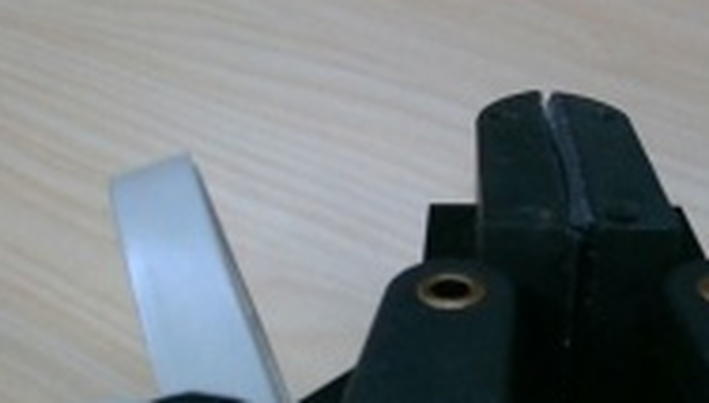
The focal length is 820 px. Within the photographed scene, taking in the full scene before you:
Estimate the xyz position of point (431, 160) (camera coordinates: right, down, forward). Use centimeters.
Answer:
(3.2, -1.7, 33.5)

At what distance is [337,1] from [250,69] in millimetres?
55

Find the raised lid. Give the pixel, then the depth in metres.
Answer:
(186, 280), 0.109 metres

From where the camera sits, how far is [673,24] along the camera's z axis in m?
0.353

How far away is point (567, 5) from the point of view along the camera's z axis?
1.210 ft

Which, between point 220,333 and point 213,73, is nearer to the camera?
point 220,333

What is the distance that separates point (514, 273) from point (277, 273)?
0.797 ft

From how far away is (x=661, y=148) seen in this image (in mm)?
318

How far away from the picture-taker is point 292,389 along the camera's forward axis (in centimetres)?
29.4

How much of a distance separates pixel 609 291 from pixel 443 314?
0.75 inches

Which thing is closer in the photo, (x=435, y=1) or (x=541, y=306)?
(x=541, y=306)

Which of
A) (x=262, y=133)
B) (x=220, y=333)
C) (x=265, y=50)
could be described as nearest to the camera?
(x=220, y=333)

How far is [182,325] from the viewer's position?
0.334 ft

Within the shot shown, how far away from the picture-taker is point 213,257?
11.0cm

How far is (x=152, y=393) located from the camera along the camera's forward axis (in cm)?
30.2

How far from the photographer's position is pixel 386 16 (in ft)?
1.257

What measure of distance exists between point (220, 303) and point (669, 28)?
30.5 cm

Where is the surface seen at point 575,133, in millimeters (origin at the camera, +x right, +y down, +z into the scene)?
(27, -8, 96)
